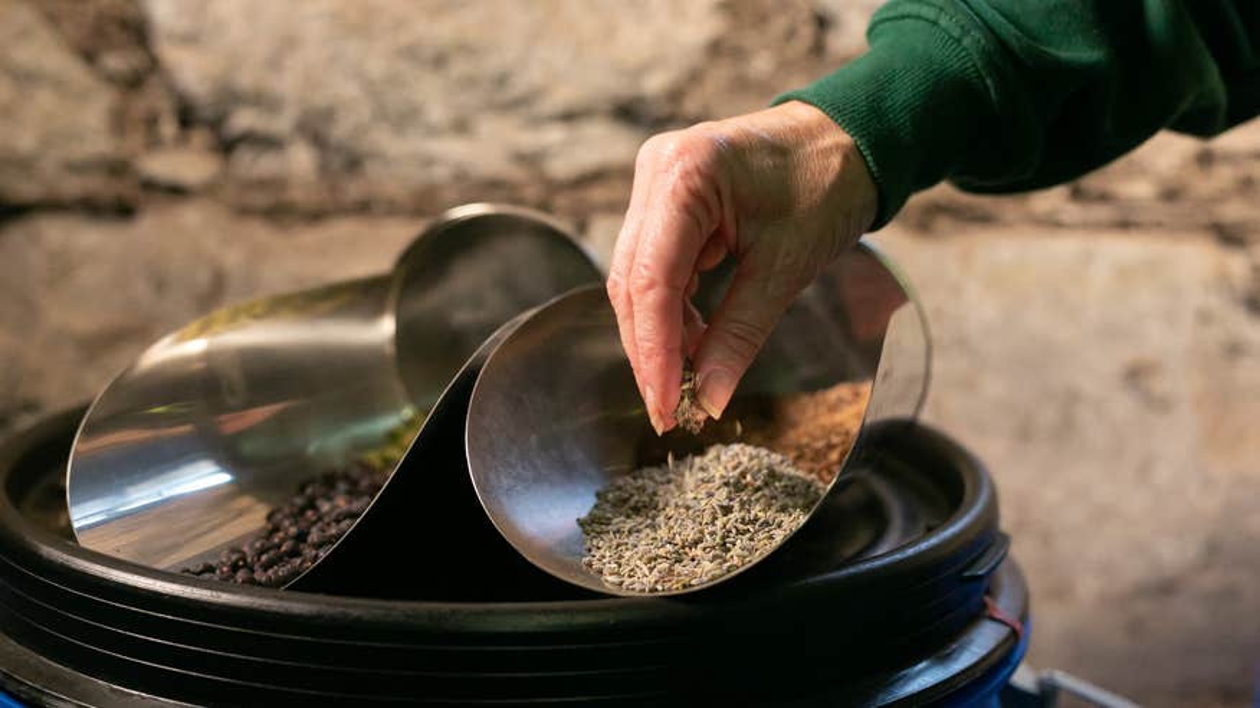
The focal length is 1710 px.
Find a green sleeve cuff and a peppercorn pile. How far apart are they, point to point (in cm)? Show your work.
Green sleeve cuff: at (906, 105), depth ≈ 64.7 cm
Peppercorn pile: at (299, 530), depth ≈ 66.3 cm
Offset across the image ≈ 28.4 cm
Depth offset = 66.3 − 64.7 = 1.6 cm
Total distance = √(offset across the image² + depth offset²) = √(28.4² + 1.6²) = 28.4 cm
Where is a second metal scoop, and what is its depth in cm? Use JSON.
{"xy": [299, 390], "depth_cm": 76.2}
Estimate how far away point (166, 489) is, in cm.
67.8
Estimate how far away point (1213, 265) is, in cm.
97.7
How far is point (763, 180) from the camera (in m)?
0.609
